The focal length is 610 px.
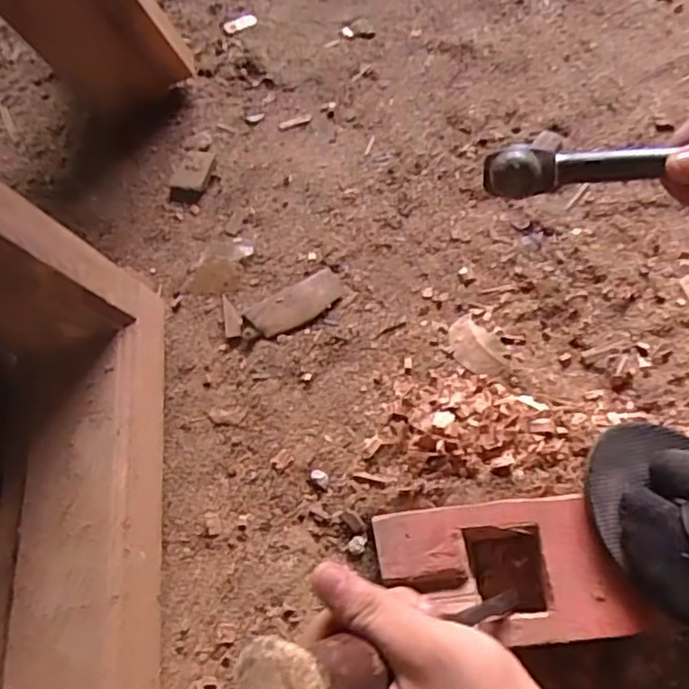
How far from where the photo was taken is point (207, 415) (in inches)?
21.34

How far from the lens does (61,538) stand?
17.38 inches

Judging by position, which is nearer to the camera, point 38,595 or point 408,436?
point 38,595

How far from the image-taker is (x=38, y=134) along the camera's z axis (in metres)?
0.68

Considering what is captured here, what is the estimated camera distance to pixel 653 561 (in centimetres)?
40.5

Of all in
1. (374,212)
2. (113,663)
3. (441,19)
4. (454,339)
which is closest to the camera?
(113,663)

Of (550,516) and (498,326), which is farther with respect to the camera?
(498,326)

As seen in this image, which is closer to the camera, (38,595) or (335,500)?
(38,595)

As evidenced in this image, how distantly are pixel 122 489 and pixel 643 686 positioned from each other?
15.86 inches

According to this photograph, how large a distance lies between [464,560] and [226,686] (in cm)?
20.1

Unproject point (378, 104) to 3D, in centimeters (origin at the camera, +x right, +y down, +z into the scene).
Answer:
(3.9, -27.4, 69.3)

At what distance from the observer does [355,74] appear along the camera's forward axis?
0.72 m

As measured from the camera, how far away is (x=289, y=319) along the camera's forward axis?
0.56 meters

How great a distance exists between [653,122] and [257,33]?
0.46m

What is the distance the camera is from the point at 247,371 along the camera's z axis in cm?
55.4

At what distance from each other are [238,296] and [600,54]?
485mm

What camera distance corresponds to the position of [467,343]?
1.813 ft

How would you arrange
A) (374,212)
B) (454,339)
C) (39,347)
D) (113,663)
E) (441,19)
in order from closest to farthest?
(113,663)
(39,347)
(454,339)
(374,212)
(441,19)

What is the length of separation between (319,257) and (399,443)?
198 mm

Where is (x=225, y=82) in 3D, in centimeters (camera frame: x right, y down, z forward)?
(-13.9, -30.5, 70.7)

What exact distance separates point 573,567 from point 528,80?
1.694 ft

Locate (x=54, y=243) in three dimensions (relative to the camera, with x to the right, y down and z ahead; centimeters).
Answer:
(-20.9, -7.2, 43.7)

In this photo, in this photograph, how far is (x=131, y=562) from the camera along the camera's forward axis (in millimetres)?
435
